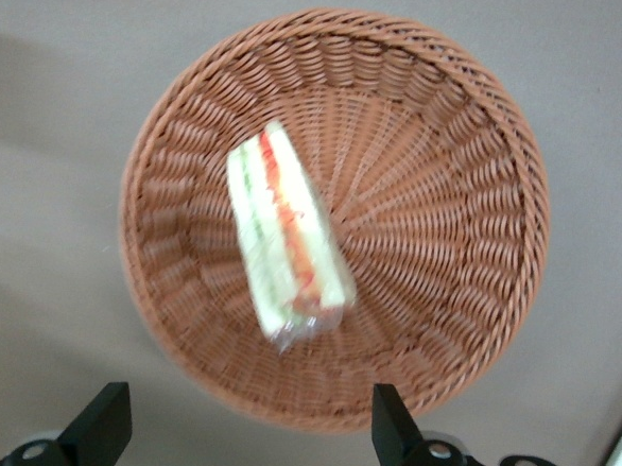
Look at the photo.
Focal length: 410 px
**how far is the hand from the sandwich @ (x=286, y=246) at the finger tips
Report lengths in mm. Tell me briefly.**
It's 92mm.

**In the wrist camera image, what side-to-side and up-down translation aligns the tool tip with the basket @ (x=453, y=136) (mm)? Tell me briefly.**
133mm right and 116mm up, roughly.

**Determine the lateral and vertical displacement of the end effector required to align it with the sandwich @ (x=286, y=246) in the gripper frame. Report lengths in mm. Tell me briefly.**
Move the gripper 13mm right and 47mm up.

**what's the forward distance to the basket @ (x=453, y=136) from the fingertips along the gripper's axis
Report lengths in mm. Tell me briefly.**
149mm ahead.

